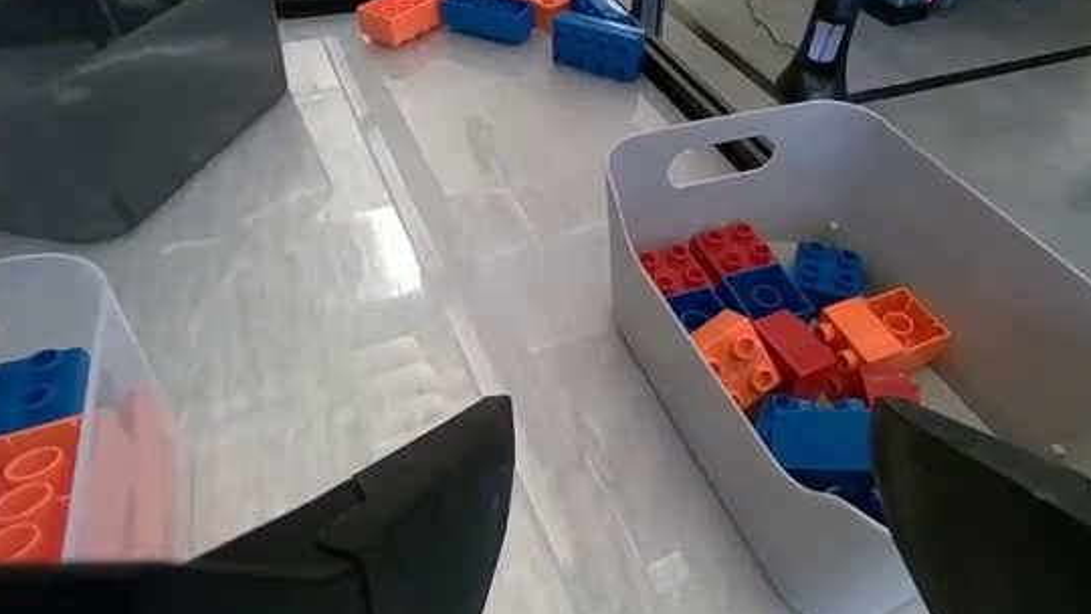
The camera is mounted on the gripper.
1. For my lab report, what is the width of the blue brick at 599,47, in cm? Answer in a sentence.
Side to side, the width of the blue brick at 599,47 is about 3.5 centimeters.
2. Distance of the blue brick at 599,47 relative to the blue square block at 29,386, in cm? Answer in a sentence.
Measured point to point, the blue square block at 29,386 and the blue brick at 599,47 are 37.2 centimeters apart.
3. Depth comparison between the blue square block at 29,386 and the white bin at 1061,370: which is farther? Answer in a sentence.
Comparing how far the blue square block at 29,386 and the white bin at 1061,370 are from the camera, the farther is the white bin.
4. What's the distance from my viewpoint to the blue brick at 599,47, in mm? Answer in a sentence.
The blue brick at 599,47 has a depth from the camera of 457 millimeters.
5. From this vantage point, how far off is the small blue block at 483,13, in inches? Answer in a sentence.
In camera coordinates, the small blue block at 483,13 has a depth of 18.9 inches.
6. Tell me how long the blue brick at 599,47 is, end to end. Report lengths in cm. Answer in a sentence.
Measured along its longest side, the blue brick at 599,47 is about 6.5 centimeters.
